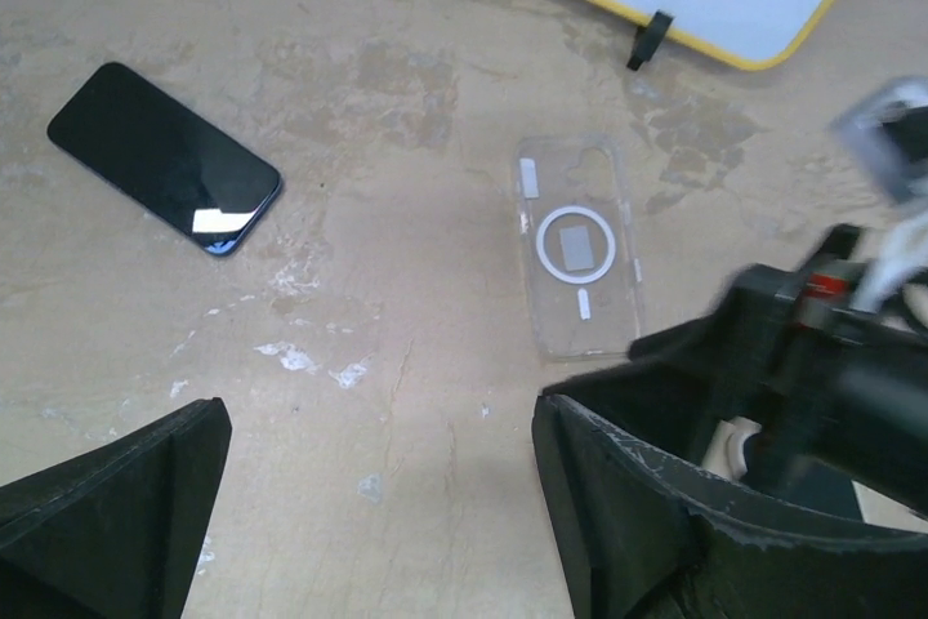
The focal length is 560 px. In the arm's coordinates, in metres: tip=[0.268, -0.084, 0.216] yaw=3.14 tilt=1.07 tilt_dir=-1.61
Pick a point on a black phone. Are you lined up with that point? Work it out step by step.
Black phone: at (124, 128)
Going straight down, the gripper lands at: (373, 433)
Offset right in the image ~ -0.167 m
Offset up in the image ~ 0.194 m
Image right, in the arm's axes = (cos(yaw), sin(yaw)) = (cos(3.14), sin(3.14)) = (-1.000, 0.002)
Image up, in the arm's axes = (-sin(yaw), cos(yaw)) = (-0.002, -1.000)
Move = offset right * image right + offset up * image up = -0.167 * (-1.000, 0.002) + 0.194 * (-0.002, -1.000) = (0.167, -0.194) m
Target = tip + move = (0.268, -0.084) + (0.167, -0.194) = (0.435, -0.278) m
Distance to move = sqrt(0.167**2 + (-0.194)**2) = 0.256 m
Lined up (within 0.02 m)? 0.256 >= 0.02, so no
